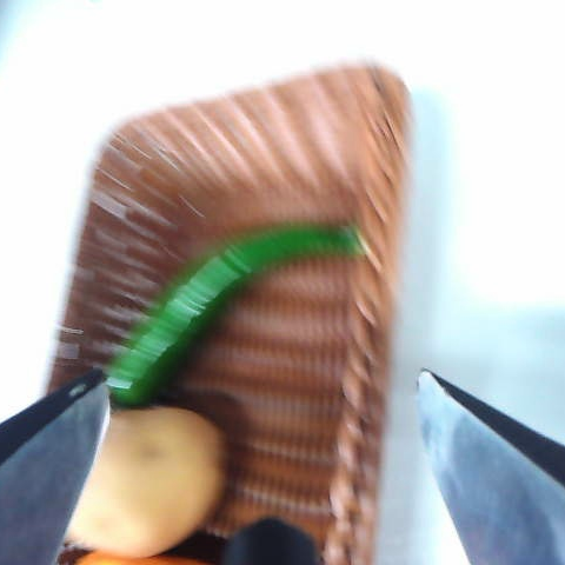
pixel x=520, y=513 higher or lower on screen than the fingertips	lower
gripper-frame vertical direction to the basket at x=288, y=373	down
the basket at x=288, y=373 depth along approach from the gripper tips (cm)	13.1
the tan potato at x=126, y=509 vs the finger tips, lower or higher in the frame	lower
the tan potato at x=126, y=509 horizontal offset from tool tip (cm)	left by 1.4
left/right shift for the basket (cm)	right by 1.5
